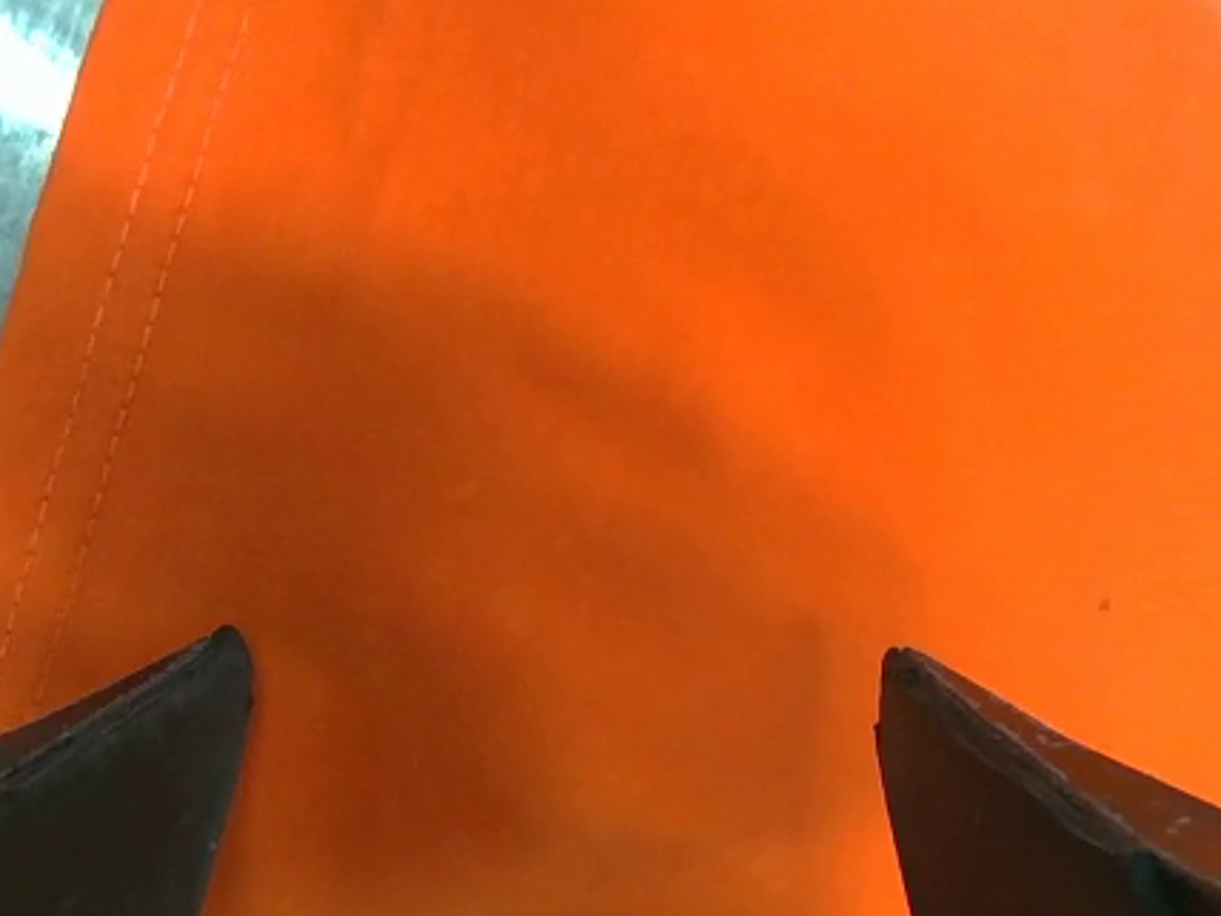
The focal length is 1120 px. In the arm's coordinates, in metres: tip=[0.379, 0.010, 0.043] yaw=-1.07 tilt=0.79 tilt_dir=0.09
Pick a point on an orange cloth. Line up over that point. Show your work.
Orange cloth: pixel (611, 286)
Where the gripper would land: (518, 634)
Gap right in the image ≈ 0.015 m
Gap up in the image ≈ 0.051 m
Image right, in the arm's axes = (cos(yaw), sin(yaw)) = (cos(-1.07), sin(-1.07)) = (0.480, -0.877)
Image up, in the arm's axes = (-sin(yaw), cos(yaw)) = (0.877, 0.480)
Move = gap right * image right + gap up * image up = 0.015 * (0.480, -0.877) + 0.051 * (0.877, 0.480) = (0.052, 0.011) m
Goal = tip + move = (0.379, 0.010) + (0.052, 0.011) = (0.431, 0.021) m
Length of the move = sqrt(0.052^2 + 0.011^2) = 0.053 m
Lined up to begin with (within 0.02 m)? 0.053 >= 0.02, so no
